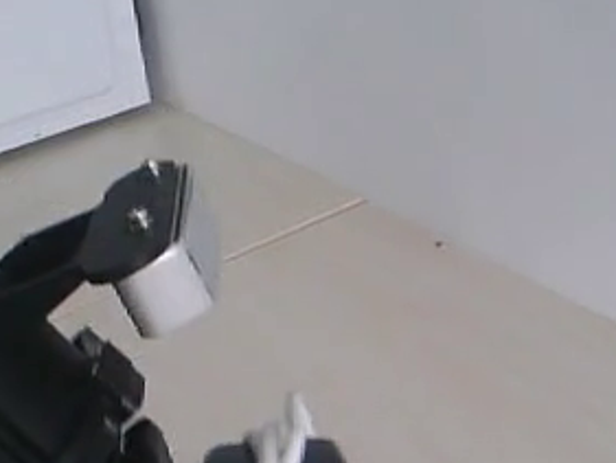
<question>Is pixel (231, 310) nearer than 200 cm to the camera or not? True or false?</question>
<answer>true</answer>
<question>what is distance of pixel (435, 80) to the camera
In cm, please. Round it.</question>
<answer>approximately 94 cm</answer>
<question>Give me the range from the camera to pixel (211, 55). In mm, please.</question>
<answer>approximately 1249 mm</answer>
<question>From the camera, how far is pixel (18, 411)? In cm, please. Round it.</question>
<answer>approximately 36 cm</answer>
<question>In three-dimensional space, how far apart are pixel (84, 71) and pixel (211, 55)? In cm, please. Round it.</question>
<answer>approximately 16 cm</answer>
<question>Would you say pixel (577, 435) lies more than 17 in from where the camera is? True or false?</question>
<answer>true</answer>
